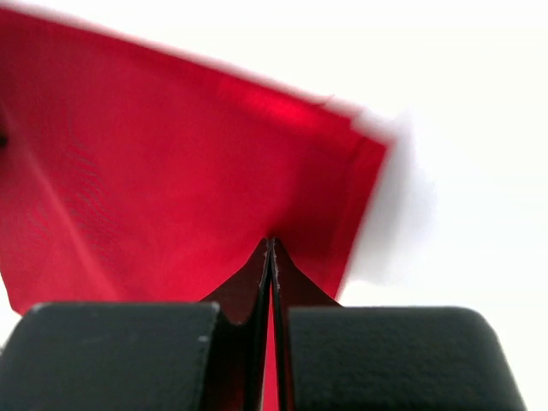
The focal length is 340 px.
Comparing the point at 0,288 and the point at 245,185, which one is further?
the point at 0,288

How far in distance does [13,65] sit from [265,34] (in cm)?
15.5

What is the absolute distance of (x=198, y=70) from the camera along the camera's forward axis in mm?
141

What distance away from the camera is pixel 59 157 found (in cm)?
19.9

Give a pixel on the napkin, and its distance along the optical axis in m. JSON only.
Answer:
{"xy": [171, 154], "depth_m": 0.163}

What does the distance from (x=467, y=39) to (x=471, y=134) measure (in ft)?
0.09

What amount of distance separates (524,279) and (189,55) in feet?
0.50

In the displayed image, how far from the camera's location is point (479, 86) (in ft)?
0.33

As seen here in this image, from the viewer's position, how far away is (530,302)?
11.6 cm

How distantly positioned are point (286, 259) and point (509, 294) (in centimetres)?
8.0

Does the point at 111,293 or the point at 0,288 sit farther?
the point at 0,288

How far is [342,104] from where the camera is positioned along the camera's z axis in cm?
12.0

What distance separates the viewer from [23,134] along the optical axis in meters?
0.20

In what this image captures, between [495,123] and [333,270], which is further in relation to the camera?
[333,270]

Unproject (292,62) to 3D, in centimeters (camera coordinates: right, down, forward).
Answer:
(0.6, -5.2, 12.2)

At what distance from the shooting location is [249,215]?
15.6cm

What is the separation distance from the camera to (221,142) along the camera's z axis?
0.488 feet

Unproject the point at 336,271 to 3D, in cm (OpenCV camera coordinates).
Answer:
(2.7, 2.9, 14.8)
